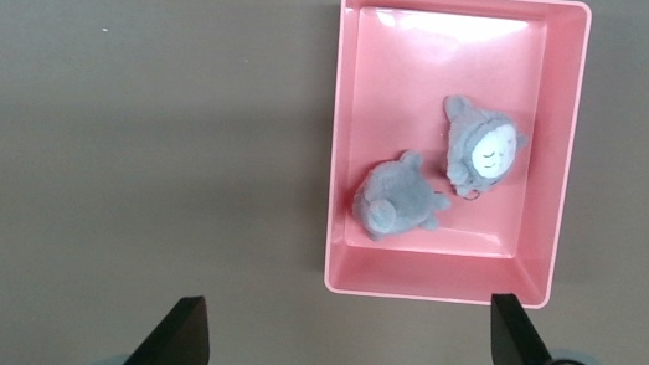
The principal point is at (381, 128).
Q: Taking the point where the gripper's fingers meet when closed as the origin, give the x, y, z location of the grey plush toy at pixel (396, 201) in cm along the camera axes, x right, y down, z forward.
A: (2.7, 2.0, 36.2)
